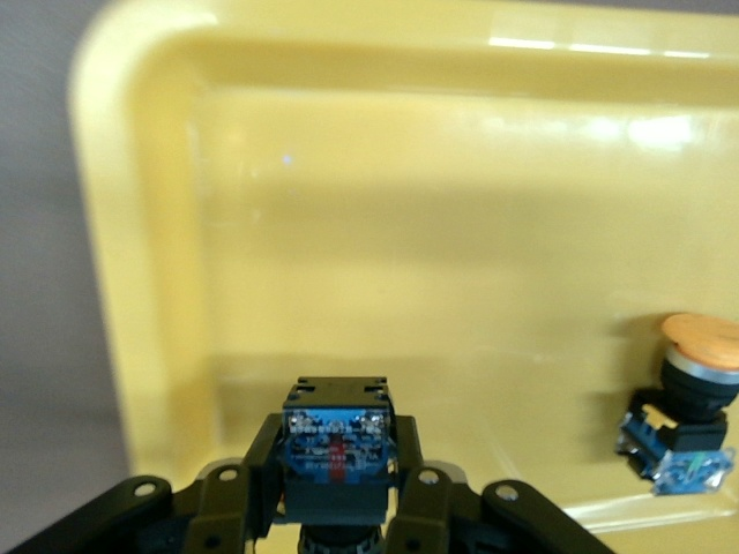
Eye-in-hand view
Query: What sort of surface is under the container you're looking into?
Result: The container sits on a plain grey surface.
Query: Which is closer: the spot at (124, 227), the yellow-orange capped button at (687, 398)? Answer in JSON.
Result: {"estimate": "spot at (124, 227)"}
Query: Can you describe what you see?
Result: I see my black gripper at the bottom edge, over a yellow tray that holds a push button with an orange cap, a dark body and a clear and blue part at its base.
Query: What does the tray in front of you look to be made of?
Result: It looks like it's made of smooth, shiny plastic.
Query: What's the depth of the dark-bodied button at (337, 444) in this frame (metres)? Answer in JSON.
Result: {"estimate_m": 0.130}
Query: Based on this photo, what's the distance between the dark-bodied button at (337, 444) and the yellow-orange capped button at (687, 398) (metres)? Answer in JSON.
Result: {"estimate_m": 0.159}
